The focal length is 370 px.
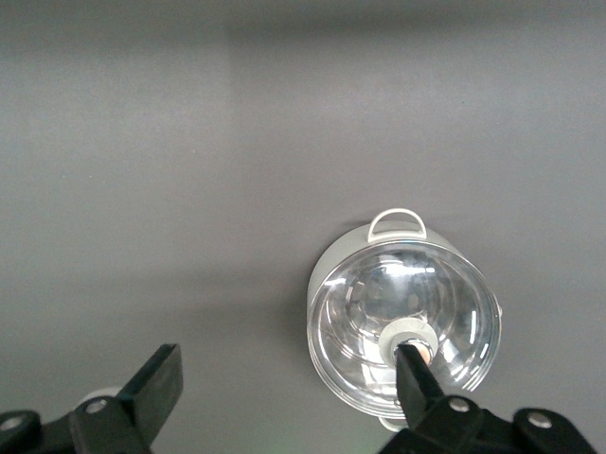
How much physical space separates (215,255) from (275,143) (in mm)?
200

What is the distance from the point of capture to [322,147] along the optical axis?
545 mm

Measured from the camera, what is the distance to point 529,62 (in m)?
0.512

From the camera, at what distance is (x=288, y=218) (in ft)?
1.860

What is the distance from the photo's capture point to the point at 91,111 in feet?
1.800

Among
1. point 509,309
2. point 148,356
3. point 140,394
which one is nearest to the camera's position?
point 140,394

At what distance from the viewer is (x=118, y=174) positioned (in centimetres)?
56.5

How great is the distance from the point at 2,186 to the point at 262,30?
476 mm

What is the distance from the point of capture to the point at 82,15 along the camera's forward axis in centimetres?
52.5

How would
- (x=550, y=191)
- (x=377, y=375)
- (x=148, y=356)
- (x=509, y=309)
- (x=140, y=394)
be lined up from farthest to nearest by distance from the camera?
(x=148, y=356) → (x=509, y=309) → (x=550, y=191) → (x=377, y=375) → (x=140, y=394)

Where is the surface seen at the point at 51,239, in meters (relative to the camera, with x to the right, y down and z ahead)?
(-0.412, 0.019, 0.589)

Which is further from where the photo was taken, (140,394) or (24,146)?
(24,146)

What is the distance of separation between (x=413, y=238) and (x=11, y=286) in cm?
64.9

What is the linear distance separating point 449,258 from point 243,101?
14.14 inches

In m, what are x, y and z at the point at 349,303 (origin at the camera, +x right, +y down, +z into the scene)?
(0.067, 0.114, 0.557)

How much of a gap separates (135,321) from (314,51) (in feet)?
1.683

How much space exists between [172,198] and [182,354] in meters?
0.266

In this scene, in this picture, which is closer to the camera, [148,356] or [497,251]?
[497,251]

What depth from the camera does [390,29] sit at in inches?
20.15

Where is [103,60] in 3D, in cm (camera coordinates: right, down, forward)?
(-29.7, -24.8, 53.4)

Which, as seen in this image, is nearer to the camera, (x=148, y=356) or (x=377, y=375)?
(x=377, y=375)

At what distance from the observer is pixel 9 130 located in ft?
1.834

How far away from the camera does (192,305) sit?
1.971 feet
